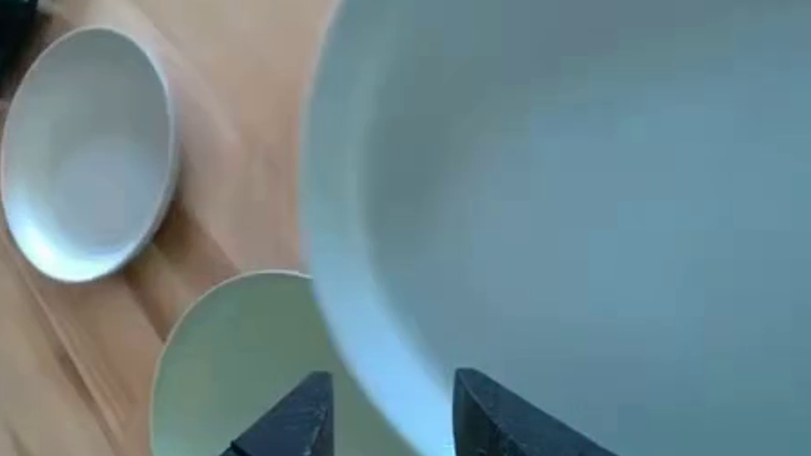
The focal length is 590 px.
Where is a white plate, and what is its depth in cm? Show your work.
Pixel: (87, 138)
Opposite edges: (88, 29), (88, 279)
Apparent span = 279 - 29 = 250 px
Actual span ~ 19.2 cm
Depth = focal length * actual span / apparent span = 590 * 19.2 / 250 = 45.3 cm
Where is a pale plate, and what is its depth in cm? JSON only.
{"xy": [248, 342], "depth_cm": 38.9}
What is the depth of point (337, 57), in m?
0.170
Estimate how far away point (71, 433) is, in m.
0.489
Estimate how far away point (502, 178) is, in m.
0.188
